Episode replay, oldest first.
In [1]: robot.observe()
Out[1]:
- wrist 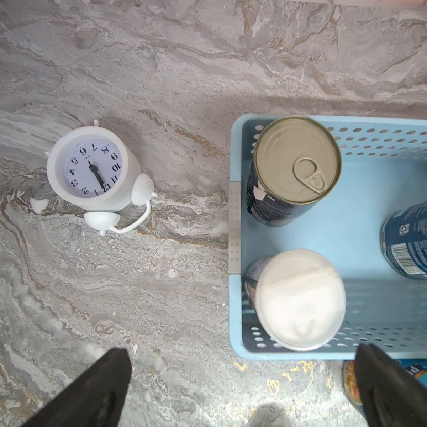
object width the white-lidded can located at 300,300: 65 millimetres
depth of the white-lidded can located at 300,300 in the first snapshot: 168 millimetres
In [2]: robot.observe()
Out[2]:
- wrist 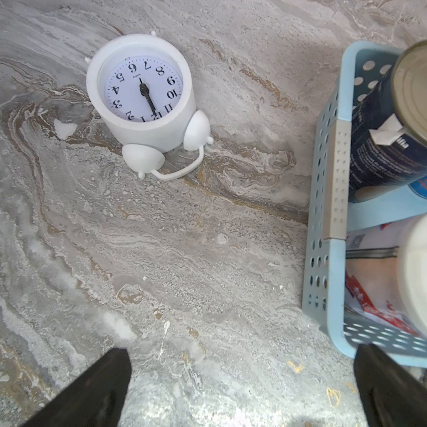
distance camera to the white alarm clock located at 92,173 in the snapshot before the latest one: 271 millimetres
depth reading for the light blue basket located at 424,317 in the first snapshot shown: 291 millimetres
